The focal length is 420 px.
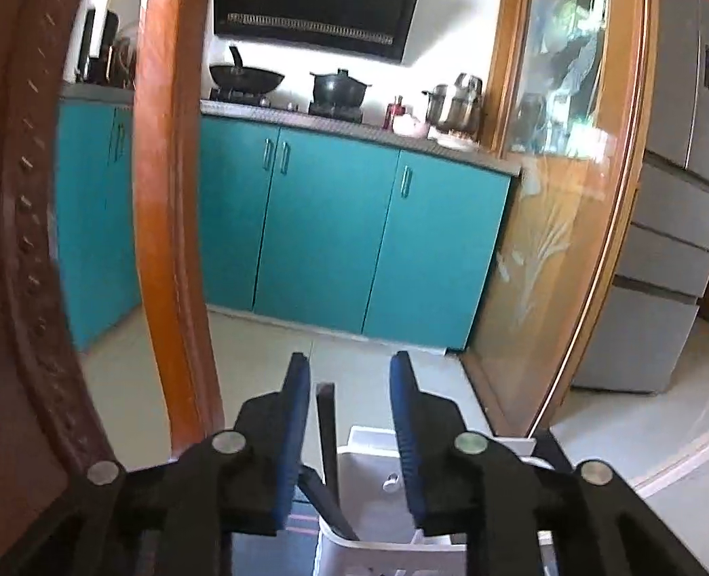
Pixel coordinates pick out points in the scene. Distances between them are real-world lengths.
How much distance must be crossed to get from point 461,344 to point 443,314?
6.57 inches

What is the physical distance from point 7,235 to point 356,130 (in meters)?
1.331

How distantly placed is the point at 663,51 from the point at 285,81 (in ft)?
5.336

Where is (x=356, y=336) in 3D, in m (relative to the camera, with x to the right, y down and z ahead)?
(0.008, 0.187, 1.614)

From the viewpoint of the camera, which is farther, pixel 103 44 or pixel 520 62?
pixel 520 62

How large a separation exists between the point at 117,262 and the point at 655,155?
1937 mm

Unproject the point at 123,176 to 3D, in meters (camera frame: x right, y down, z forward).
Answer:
(-0.702, -0.330, 1.095)

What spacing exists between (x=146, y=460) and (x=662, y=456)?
66.37 inches

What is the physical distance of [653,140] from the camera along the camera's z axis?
1.186 metres

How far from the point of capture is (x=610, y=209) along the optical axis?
834 mm

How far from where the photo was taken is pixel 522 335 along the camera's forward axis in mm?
1207

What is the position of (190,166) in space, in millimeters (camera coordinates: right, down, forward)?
(-93, -68, 215)

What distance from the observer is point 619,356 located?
1480 millimetres

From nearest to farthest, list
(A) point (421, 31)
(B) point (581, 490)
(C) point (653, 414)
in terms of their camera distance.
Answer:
(B) point (581, 490), (C) point (653, 414), (A) point (421, 31)

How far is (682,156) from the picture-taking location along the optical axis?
1196 millimetres

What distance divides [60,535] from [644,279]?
1788 millimetres

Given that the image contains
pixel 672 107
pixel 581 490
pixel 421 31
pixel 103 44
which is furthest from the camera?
pixel 421 31

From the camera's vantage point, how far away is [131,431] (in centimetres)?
90.4

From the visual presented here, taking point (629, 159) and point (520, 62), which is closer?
point (629, 159)

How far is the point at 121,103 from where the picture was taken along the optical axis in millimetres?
950

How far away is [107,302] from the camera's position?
45.36 inches

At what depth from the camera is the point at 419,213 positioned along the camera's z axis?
4.724 ft
